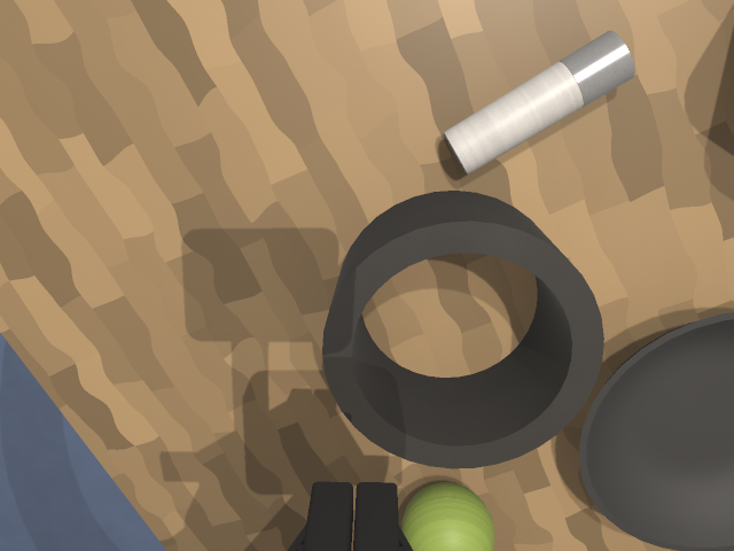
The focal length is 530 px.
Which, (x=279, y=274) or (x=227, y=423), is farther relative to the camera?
(x=227, y=423)

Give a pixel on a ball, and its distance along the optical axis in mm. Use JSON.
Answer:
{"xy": [447, 520], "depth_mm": 230}

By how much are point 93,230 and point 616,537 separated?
29.2 centimetres

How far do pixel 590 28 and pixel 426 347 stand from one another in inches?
5.53

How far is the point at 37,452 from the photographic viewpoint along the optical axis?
1.087 meters

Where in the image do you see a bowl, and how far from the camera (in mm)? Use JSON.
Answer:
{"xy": [668, 440], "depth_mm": 244}

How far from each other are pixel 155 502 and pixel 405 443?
0.159 metres

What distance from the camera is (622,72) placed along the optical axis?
17.9 centimetres

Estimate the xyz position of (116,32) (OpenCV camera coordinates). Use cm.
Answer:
(-9.4, -9.1, 19.9)

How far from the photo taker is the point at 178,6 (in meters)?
0.194

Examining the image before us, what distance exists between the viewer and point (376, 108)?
8.01 inches

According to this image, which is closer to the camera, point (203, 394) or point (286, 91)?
point (286, 91)

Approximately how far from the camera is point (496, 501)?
26.7 cm

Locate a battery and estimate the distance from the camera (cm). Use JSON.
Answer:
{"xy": [541, 101], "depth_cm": 18.2}

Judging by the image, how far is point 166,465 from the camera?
0.270m

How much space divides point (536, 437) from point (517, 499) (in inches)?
3.50

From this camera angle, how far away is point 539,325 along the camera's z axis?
222 mm

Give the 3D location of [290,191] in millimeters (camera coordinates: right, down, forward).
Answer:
(-31, -34, 216)

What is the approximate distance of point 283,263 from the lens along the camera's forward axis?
0.747ft

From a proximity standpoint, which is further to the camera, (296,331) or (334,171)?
(296,331)
